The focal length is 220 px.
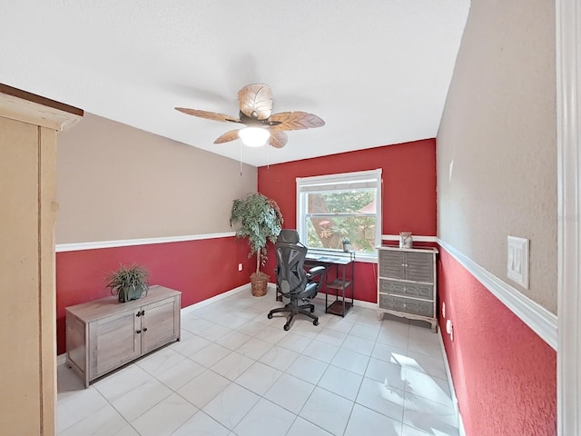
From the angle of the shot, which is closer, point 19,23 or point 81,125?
point 19,23

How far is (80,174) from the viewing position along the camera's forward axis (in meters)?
2.15

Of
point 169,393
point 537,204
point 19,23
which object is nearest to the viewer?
point 537,204

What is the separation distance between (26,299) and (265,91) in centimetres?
159

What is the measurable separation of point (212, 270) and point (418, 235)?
3.01 meters

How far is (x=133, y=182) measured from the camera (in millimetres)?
2543

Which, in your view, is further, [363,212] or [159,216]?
[363,212]

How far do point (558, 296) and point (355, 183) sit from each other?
3.13 metres

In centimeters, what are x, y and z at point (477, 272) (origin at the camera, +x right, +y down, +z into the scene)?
(82, 24, 97)

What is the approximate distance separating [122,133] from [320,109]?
2.17 metres

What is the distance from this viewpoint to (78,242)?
2.15 m

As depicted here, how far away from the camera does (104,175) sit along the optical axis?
2311 millimetres

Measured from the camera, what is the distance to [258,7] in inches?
43.3

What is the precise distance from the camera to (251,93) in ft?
5.18

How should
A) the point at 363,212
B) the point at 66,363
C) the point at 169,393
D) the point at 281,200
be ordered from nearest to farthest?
1. the point at 169,393
2. the point at 66,363
3. the point at 363,212
4. the point at 281,200

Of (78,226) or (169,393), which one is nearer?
(169,393)

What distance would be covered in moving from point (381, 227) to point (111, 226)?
3342 mm

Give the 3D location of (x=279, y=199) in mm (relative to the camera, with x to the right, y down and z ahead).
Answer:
(-210, -344, 4082)

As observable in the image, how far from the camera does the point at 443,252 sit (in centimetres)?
220

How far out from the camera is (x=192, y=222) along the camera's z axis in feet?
10.4

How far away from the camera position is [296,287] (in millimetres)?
2695

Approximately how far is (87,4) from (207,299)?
10.6 feet

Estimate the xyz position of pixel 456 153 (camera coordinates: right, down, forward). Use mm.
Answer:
(1134, -444, 1511)
